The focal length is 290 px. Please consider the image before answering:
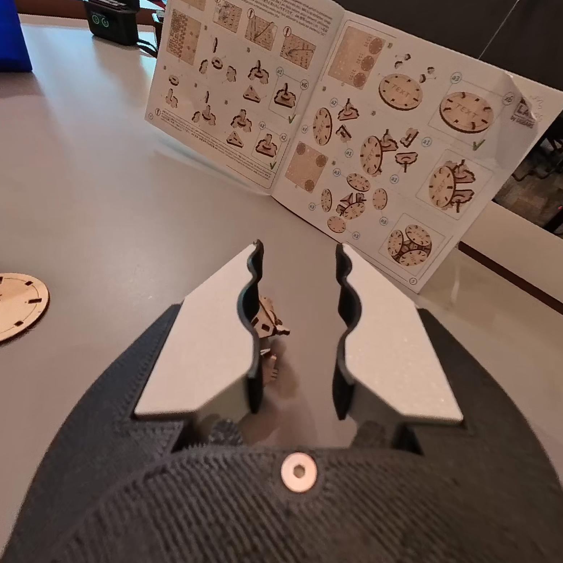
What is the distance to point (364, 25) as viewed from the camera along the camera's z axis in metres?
0.223

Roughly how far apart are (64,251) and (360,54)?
277mm

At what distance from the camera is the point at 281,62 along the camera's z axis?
25.9 centimetres

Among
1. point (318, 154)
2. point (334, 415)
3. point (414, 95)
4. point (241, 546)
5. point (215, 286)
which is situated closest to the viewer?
point (241, 546)

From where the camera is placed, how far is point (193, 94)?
0.309 metres

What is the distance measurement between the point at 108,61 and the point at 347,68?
1.506 ft

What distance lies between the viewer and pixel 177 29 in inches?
11.54

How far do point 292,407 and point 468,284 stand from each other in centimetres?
21.7

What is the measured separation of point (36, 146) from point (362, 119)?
31.4 centimetres

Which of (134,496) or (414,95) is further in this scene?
(414,95)

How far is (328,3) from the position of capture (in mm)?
226

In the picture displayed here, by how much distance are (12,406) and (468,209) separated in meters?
0.310

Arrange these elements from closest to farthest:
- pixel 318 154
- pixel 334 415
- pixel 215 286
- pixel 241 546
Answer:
pixel 241 546 < pixel 215 286 < pixel 334 415 < pixel 318 154

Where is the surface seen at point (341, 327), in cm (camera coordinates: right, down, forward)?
(4.6, 3.4, 21.6)

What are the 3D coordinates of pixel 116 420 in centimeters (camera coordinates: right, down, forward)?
(-3.4, 2.9, 6.5)

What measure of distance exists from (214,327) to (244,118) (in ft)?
0.902

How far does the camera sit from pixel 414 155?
22.9 cm

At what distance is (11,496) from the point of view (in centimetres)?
13.3

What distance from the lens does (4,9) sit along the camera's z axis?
0.347 m

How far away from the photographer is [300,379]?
185 millimetres

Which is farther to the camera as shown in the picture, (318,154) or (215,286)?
(318,154)

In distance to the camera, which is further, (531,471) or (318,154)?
(318,154)

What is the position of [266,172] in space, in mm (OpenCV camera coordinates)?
(-13, -115, 303)
